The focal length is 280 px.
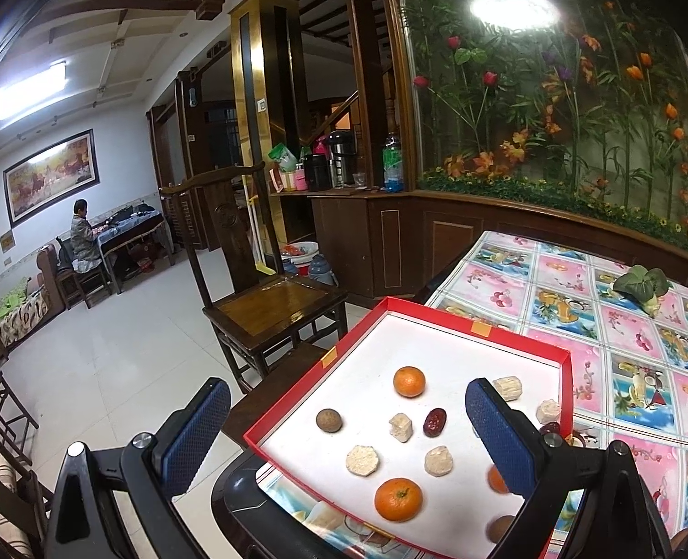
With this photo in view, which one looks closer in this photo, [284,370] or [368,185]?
[284,370]

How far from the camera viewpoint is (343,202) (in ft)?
5.094

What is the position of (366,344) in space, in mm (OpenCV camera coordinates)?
(27, 78, 333)

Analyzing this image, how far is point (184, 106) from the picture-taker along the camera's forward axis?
8.469ft

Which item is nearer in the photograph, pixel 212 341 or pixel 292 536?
pixel 292 536

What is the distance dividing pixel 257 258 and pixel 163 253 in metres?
2.319

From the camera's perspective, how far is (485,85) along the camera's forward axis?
39.67 inches

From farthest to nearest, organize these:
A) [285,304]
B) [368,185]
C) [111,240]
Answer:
[111,240]
[368,185]
[285,304]

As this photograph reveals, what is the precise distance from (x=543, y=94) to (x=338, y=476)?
4.995 ft

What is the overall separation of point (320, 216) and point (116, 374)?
176.2cm

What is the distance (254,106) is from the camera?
176.4 centimetres

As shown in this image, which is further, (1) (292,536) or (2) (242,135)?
(2) (242,135)

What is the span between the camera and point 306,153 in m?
1.923

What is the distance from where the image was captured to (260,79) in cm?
161.5

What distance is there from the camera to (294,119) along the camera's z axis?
190.5 cm

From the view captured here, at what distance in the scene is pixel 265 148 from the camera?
1.874 metres

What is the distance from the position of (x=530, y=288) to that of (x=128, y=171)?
5.148 meters

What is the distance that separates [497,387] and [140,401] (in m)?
1.704

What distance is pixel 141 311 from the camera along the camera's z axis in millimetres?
2138

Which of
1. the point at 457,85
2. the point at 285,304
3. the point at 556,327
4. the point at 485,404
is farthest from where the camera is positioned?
the point at 457,85

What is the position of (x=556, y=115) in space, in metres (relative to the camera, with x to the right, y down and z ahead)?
(0.961, -0.778, 0.847)

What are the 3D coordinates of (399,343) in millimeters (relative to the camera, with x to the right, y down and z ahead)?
(67, 77, 331)

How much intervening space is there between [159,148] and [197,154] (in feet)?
4.672
